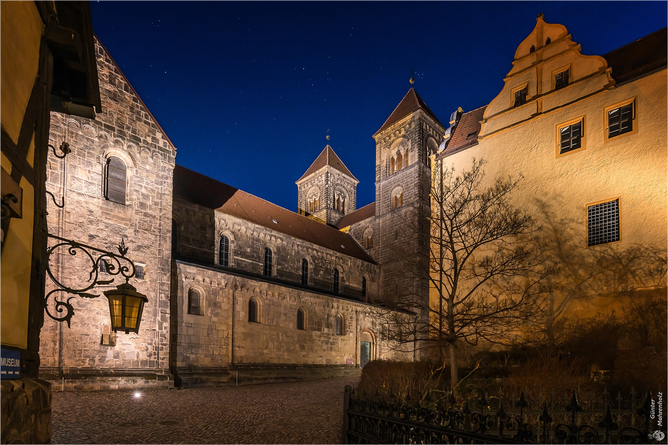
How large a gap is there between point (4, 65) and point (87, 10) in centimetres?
185

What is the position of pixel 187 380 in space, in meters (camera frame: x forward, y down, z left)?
(19.59, 7.49, 6.92)

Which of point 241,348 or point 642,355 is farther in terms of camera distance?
point 241,348

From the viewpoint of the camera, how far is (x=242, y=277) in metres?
24.3

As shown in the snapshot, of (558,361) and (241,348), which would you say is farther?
(241,348)

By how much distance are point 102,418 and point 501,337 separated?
36.3 feet

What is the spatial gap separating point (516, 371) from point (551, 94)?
11.1 metres

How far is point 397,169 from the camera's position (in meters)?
42.8

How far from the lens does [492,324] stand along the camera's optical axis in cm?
1143

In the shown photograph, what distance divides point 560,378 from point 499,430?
6905mm

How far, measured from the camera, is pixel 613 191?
1444cm

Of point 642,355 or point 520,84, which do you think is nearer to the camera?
point 642,355

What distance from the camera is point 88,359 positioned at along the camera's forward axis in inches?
628

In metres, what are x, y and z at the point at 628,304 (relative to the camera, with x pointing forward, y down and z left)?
(13.37, 2.65, -9.49)

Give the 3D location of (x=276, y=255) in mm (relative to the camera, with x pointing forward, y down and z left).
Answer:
(30547, 2413, 4265)

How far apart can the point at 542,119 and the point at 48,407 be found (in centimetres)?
1791

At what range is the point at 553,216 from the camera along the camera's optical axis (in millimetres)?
15828

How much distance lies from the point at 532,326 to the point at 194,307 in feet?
53.3

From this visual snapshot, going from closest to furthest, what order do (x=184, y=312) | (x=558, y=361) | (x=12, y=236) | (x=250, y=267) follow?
(x=12, y=236) < (x=558, y=361) < (x=184, y=312) < (x=250, y=267)

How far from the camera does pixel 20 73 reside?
451 centimetres

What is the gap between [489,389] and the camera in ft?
37.3

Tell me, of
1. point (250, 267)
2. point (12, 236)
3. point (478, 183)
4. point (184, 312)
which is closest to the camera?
point (12, 236)

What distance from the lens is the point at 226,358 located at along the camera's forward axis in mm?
22438
